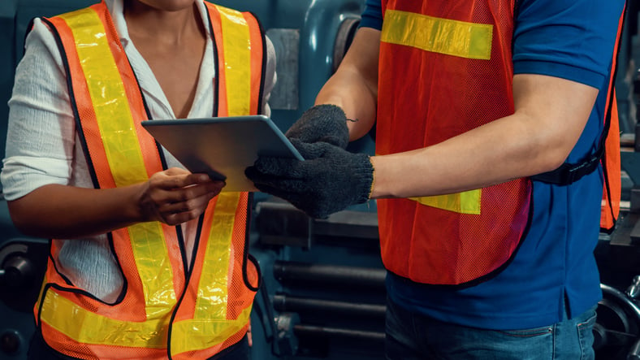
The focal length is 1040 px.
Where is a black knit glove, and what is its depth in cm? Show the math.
Position in the image: (316, 178)
Edge pixels: (246, 175), (373, 180)
Size in pixels = sqrt((373 - 246)^2 + (180 - 175)^2) = 127 px
True size ≈ 16.9 cm
Depth = focal length * true size / size in pixels = 1040 * 16.9 / 127 = 138.4 cm
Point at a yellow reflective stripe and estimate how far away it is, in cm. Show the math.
Position in the image: (123, 154)
Edge pixels: (82, 10), (165, 313)
Size in pixels = sqrt((165 - 82)^2 + (313 - 10)^2) = 314 px
True size ≈ 48.9 cm
Depth = focal length * true size / size in pixels = 1040 * 48.9 / 314 = 162.0 cm
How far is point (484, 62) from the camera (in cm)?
150.8
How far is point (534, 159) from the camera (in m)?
1.41
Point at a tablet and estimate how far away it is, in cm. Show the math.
Position in the image: (222, 145)
Edge pixels: (141, 123), (299, 153)
Size in pixels = sqrt((299 - 141)^2 + (153 - 123)^2) = 161 px
True size ≈ 21.5 cm
Depth = focal length * true size / size in pixels = 1040 * 21.5 / 161 = 138.9 cm
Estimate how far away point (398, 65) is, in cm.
163.7
